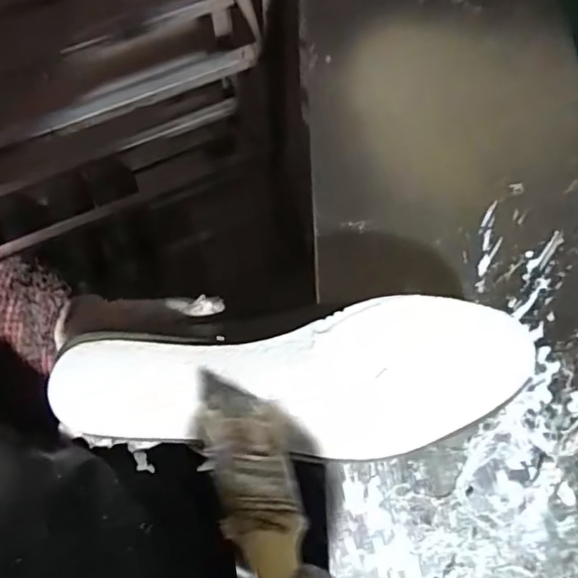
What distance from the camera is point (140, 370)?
0.29m

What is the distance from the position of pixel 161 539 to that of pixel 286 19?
536 millimetres

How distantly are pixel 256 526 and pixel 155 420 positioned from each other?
3.95 inches

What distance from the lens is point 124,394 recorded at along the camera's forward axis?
29.6 cm

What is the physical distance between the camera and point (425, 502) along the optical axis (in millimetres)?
324

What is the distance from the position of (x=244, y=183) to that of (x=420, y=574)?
97.6cm

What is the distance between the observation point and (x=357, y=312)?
280 millimetres

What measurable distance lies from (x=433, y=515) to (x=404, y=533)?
0.02m

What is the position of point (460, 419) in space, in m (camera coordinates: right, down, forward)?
(0.089, 0.068, 0.275)

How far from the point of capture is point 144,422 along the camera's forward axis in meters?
0.29

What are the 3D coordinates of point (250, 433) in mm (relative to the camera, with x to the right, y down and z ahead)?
(-18, 69, 252)

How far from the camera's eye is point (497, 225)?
1.254 feet

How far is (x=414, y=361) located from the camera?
277 mm

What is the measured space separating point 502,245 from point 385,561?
224 mm

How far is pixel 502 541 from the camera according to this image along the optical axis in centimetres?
31.8

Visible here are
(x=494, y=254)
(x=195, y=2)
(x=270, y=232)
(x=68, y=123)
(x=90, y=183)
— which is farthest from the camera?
(x=270, y=232)

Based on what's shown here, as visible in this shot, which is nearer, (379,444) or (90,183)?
(379,444)

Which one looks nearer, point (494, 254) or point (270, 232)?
point (494, 254)

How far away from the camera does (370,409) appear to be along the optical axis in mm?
272

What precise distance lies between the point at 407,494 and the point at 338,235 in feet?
0.58

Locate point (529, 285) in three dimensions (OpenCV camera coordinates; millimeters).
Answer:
(168, -2, 370)

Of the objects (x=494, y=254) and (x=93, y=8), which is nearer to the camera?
(x=494, y=254)

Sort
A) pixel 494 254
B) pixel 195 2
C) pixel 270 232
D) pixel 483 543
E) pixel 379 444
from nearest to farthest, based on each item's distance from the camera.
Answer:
1. pixel 379 444
2. pixel 483 543
3. pixel 494 254
4. pixel 195 2
5. pixel 270 232
